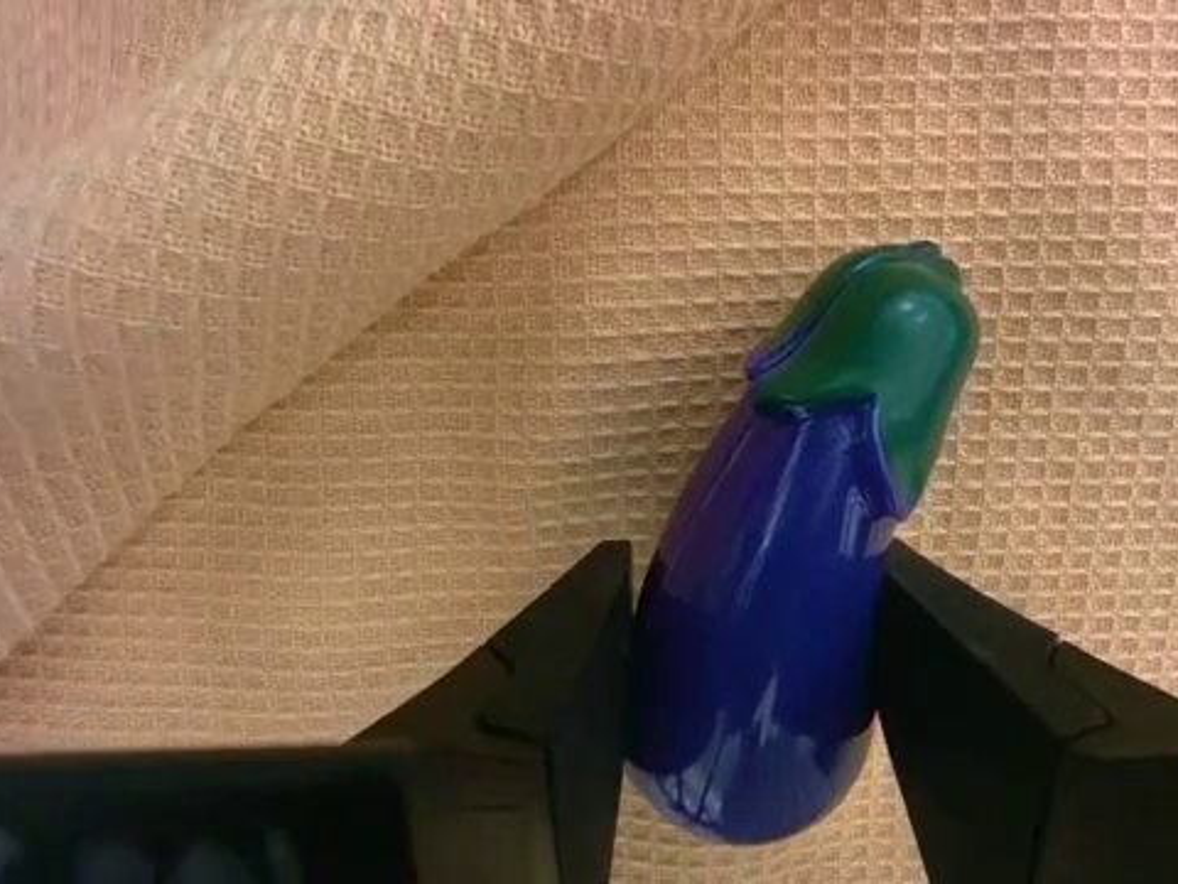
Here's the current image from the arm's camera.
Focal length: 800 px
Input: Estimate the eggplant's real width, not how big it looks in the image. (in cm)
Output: 2.4 centimeters.
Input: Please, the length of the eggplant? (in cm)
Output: 7.0 centimeters.
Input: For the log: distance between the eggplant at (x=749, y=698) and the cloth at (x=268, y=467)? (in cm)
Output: 7.5 centimeters.
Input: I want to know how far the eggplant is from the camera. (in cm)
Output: 8.6 centimeters.
